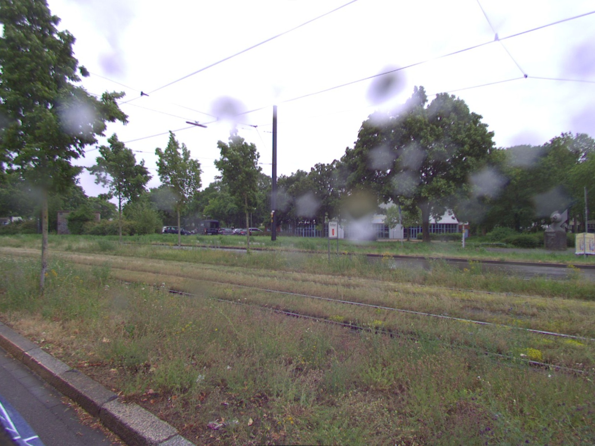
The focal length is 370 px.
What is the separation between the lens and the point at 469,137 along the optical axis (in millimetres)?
27403

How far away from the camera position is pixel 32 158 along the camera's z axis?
23.2 ft

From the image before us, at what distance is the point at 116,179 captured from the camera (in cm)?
2346

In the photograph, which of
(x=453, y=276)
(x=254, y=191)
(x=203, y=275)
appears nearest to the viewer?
(x=453, y=276)

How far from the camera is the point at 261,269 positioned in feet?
45.2

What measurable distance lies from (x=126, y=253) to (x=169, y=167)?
203 inches

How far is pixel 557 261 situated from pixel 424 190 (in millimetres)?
12636

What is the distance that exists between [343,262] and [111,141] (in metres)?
18.9

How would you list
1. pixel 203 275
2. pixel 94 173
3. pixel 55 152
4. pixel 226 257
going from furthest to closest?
pixel 94 173 > pixel 226 257 > pixel 203 275 > pixel 55 152

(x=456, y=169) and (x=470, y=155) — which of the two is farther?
(x=470, y=155)

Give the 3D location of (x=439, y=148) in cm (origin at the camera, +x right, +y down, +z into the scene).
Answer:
(990, -504, 2585)

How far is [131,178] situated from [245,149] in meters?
10.3

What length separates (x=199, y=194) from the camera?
69.4ft

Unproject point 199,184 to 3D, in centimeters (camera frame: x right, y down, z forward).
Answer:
(-572, -216, 2160)

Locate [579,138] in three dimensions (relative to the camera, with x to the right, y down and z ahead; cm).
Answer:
(4715, -1384, 6242)

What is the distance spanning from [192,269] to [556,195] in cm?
4886

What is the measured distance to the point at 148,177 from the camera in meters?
25.0

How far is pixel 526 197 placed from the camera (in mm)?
45735

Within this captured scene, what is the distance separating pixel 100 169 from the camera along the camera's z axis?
2372 cm

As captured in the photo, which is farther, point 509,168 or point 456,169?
point 509,168

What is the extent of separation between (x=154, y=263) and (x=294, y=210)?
107 ft

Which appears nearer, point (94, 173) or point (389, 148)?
point (94, 173)

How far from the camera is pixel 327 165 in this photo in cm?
4717
